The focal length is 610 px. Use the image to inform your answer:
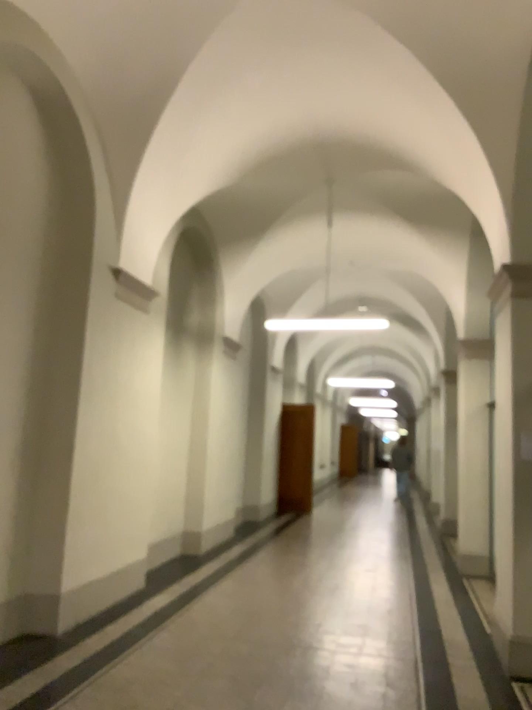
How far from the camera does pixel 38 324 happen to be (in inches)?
194

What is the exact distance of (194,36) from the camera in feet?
16.0

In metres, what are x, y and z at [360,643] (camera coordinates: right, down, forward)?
(0.73, 2.26, 4.72)

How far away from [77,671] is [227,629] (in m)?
1.33

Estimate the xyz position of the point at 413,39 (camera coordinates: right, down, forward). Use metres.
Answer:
(1.10, -2.36, 4.55)

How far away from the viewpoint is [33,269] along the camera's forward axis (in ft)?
15.8

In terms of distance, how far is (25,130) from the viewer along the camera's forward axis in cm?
462

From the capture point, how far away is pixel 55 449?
15.8 feet

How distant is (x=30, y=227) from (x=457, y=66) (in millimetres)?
3470

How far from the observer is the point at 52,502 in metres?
4.77

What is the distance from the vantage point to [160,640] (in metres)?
4.61

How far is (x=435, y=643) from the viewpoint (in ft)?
15.4

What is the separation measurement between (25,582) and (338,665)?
94.9 inches

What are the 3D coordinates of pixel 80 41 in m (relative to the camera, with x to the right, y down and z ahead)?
(-1.39, -2.31, 4.50)

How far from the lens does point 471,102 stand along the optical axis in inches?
183
